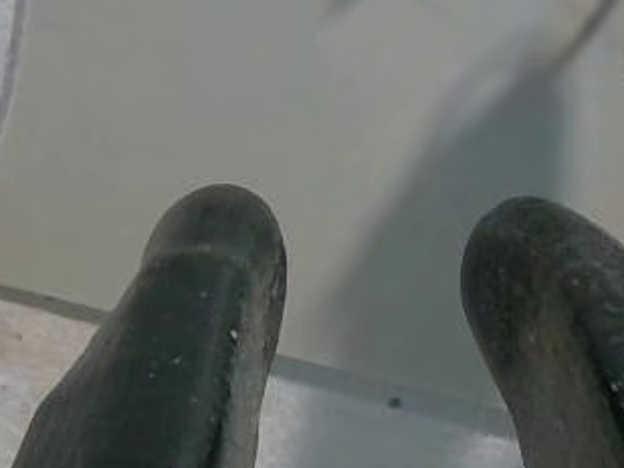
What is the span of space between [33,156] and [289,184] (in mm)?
77

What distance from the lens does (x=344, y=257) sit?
10.06 inches

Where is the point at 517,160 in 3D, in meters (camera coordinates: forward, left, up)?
(0.244, -0.062, 0.022)

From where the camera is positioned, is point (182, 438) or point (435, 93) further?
point (435, 93)

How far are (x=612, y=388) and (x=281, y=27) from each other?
182 mm

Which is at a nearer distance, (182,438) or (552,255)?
(182,438)

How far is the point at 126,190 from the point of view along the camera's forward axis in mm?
248

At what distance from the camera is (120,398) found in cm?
6.2

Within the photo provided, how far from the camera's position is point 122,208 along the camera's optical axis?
25.1cm

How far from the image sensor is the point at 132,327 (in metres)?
0.069

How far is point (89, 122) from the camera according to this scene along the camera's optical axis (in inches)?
9.49

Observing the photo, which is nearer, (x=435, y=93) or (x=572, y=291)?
(x=572, y=291)

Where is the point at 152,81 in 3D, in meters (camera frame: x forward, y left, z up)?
(0.236, 0.046, 0.044)

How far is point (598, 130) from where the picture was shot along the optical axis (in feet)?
0.791

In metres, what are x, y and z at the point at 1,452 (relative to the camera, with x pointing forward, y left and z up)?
(0.286, 0.105, -0.074)

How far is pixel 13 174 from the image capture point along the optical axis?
248 millimetres

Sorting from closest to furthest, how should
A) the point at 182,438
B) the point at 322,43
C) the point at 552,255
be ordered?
the point at 182,438 → the point at 552,255 → the point at 322,43

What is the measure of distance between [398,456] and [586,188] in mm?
111

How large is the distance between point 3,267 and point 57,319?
0.078 feet

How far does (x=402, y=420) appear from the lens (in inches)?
11.02

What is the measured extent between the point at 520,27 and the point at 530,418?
169 millimetres

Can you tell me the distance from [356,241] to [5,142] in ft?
0.360

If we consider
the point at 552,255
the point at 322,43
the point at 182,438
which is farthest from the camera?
the point at 322,43
